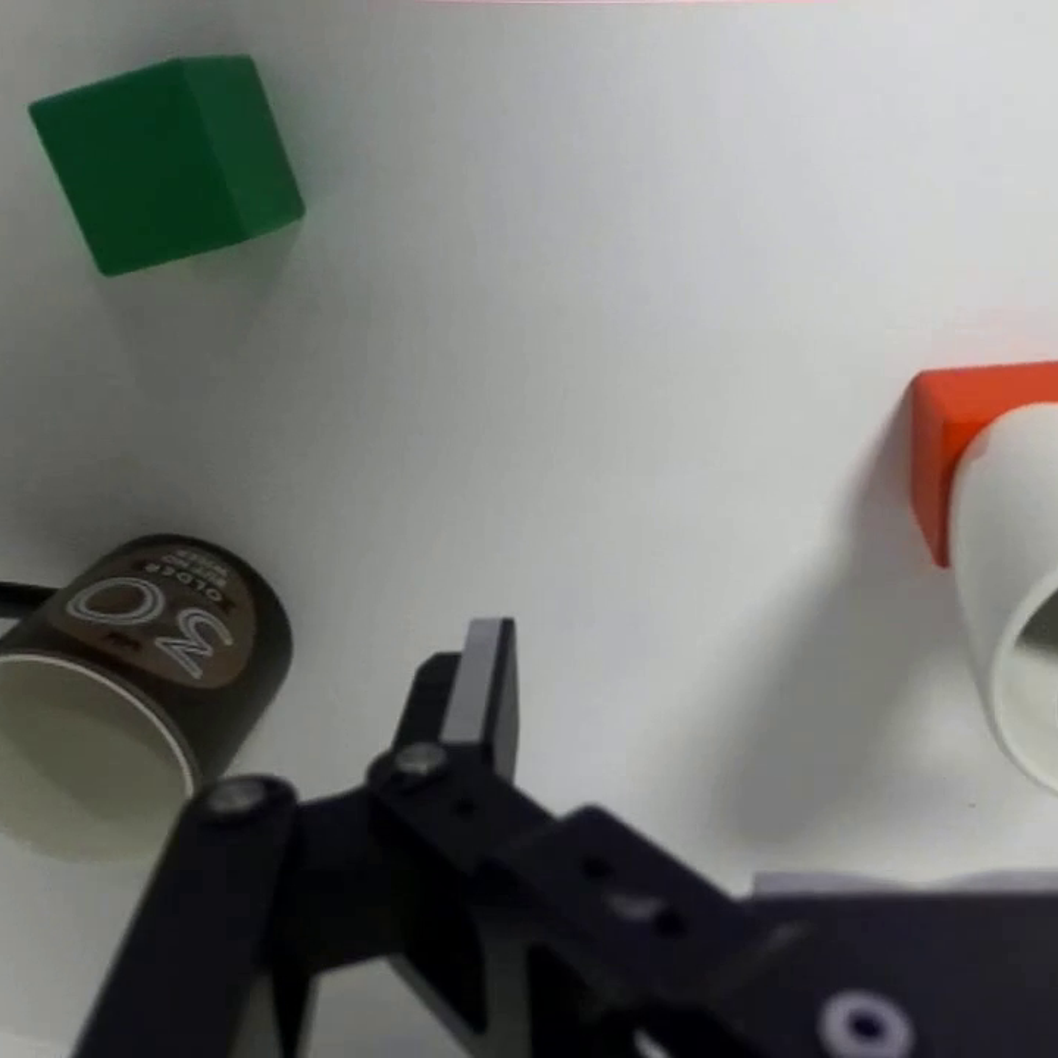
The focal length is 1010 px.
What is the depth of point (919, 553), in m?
0.363
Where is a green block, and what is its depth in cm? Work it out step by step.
Pixel: (162, 141)
Edge pixels: (66, 196), (273, 124)
Apparent size = √((273 - 66)² + (196 - 124)²) = 219 px
Real size ≈ 6.4 cm
Distance = focal length × real size / apparent size = 1010 × 6.4 / 219 = 29.5 cm
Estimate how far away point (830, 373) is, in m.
0.338
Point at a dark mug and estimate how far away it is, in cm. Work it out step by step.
Pixel: (181, 659)
Edge pixels: (67, 587), (129, 854)
Apparent size = √((129 - 67)² + (854 - 587)²) = 274 px
Real size ≈ 9.8 cm
Distance = focal length × real size / apparent size = 1010 × 9.8 / 274 = 36.1 cm
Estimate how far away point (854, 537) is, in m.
0.363
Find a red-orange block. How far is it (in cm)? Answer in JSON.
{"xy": [964, 398], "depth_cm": 30.3}
